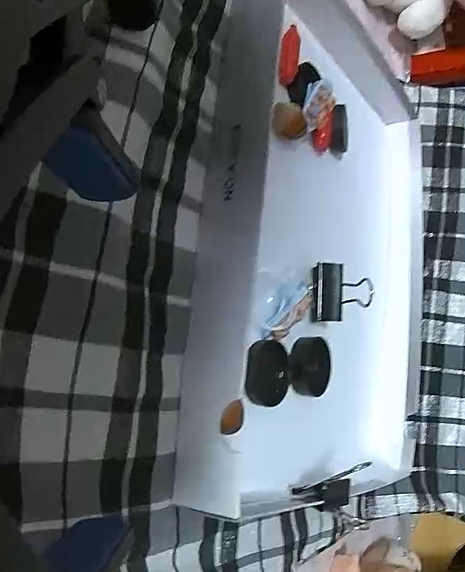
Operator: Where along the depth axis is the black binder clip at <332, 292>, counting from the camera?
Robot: roughly 30cm
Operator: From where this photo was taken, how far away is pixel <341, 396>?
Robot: roughly 33cm
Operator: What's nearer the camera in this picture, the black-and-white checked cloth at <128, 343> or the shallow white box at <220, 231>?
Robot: the black-and-white checked cloth
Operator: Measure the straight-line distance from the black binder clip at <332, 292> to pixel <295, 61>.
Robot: roughly 14cm
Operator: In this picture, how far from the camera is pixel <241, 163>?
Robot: roughly 23cm
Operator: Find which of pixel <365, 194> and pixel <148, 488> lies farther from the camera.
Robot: pixel <365, 194>
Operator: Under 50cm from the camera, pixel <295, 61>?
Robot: yes
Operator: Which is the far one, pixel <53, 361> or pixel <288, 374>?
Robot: pixel <288, 374>
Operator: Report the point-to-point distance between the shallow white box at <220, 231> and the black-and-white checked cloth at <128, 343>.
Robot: roughly 6cm
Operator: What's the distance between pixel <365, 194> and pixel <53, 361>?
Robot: roughly 29cm
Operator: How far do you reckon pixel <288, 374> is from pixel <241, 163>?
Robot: roughly 11cm
